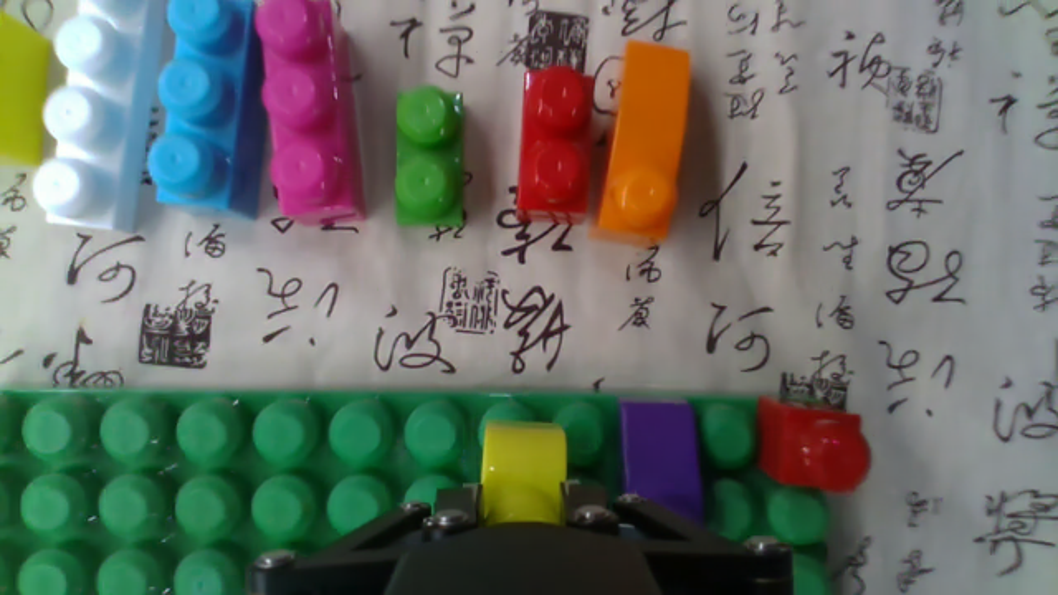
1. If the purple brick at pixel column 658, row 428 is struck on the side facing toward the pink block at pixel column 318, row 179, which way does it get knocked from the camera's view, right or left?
right
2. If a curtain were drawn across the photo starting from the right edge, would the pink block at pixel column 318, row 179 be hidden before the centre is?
no
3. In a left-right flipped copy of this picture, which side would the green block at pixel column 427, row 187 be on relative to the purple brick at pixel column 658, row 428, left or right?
right
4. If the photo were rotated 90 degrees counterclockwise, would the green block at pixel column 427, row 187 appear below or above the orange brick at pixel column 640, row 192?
below
